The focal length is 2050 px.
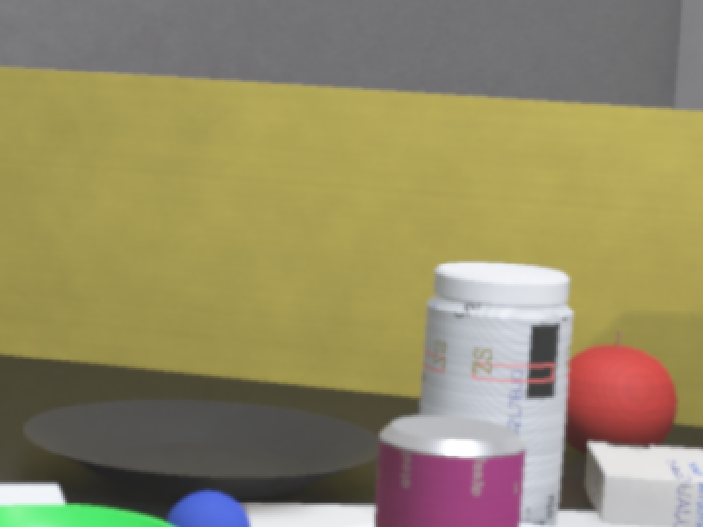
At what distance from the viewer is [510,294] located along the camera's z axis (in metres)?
1.092

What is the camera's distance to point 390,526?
0.736 metres

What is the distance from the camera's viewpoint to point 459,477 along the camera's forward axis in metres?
0.724

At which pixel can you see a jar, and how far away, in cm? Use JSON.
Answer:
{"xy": [504, 363], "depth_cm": 109.3}

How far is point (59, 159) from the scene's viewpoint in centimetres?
157.9

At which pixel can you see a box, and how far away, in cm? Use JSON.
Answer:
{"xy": [656, 486], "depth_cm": 117.1}

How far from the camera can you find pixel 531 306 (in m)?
1.097
